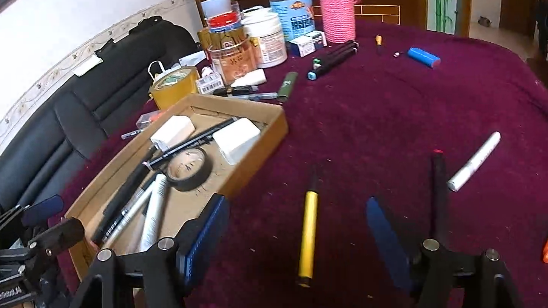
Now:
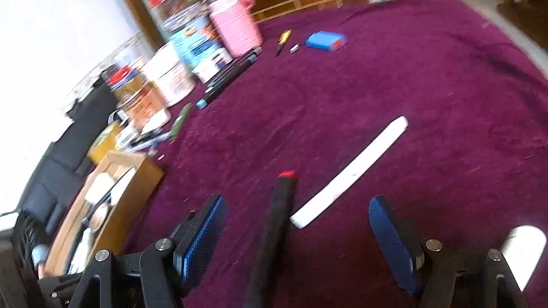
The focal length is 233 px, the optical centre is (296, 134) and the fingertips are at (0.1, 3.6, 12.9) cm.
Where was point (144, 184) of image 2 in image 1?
[274, 137]
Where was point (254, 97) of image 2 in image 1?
[375, 85]
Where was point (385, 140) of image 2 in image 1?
[490, 144]
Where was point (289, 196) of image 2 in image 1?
[443, 167]
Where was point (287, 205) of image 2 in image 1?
[444, 173]
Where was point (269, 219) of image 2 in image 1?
[441, 179]
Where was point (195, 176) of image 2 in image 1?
[332, 140]
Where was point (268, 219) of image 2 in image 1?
[440, 179]
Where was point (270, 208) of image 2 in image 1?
[439, 173]
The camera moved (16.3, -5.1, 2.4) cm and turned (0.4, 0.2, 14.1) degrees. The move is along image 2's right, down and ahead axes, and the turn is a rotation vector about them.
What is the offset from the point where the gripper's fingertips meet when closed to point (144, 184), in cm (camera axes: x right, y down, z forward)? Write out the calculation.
In image 1: (274, 137)
Lens distortion: too large to triangulate
Depth by eye ≈ 23.8 cm
Right of the camera ≈ -18.9 cm
Down from the camera ≈ 6.2 cm
From the fingertips = (right, down, depth) - fingertips = (-18.9, 6.2, 23.8) - (0.1, 3.6, 12.9) = (-19.0, 2.6, 10.9) cm
Would the fingertips close on that exact spot? no
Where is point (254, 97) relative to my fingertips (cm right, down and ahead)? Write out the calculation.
In image 1: (375, 85)
Lens distortion: small
Without the rotation = (375, 85) rotated by (-0.4, -0.2, -14.1) degrees = (360, 69)
Parallax in x = 360 - 254 = 106 px
Pixels from centre = 360 - 296 = 64 px
Depth = (focal length · move right - pixels from centre · move ahead) / parallax = (233 · 16.3 - 64 · 2.4) / 106 = (3797.9 - 153.6) / 106 = 3644.3 / 106 = 34.4 cm
Right of the camera ≈ -6.3 cm
Down from the camera ≈ -5.7 cm
From the fingertips = (right, down, depth) - fingertips = (-6.3, -5.7, 34.4) - (0.1, 3.6, 12.9) = (-6.4, -9.3, 21.5) cm
Would the fingertips close on that exact spot? no
